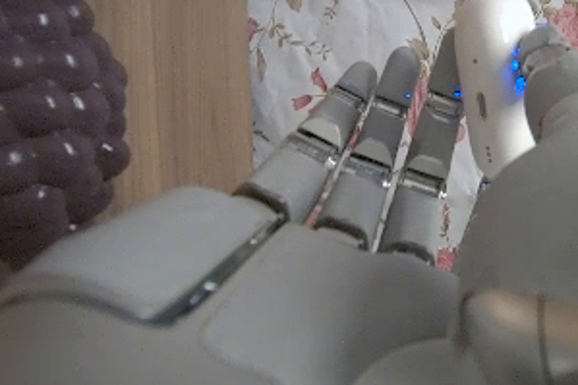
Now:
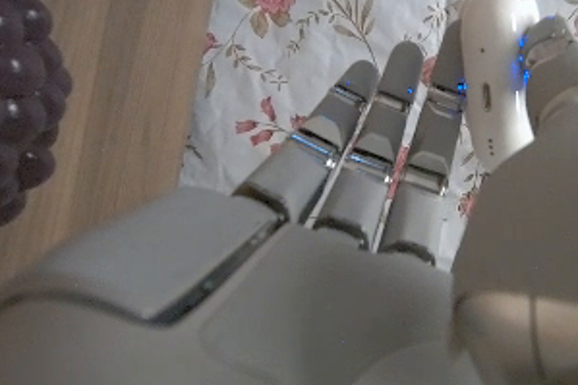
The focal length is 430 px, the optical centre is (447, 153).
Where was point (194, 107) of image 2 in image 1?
[252, 94]
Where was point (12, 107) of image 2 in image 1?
[76, 100]
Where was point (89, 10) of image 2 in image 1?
[134, 12]
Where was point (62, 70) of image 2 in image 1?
[114, 60]
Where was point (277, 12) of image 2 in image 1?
out of view
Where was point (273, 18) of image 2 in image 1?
out of view
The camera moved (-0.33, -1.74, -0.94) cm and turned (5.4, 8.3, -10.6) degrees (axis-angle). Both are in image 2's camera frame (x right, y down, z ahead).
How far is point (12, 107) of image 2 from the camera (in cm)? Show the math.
In image 1: (76, 100)
Lens distortion: small
With the camera's turn undone = (76, 100) rotated by (-5.4, -8.3, 10.6) degrees = (-26, 53)
Shift in y = 53 − 107 = -54 px
Pixels from centre = 53 − 153 = -100 px
Depth = (focal length × move down − pixels from centre × move ahead) / shift = (430 × (-1.74) − (-100) × (-0.94)) / (-54) = (-748.2 − 94) / (-54) = -842.2 / (-54) = 15.6 cm
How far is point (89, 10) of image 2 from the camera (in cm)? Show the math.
In image 1: (134, 12)
Lens distortion: small, but non-square pixels can throw off triangulation
Estimated depth ≈ 26.8 cm
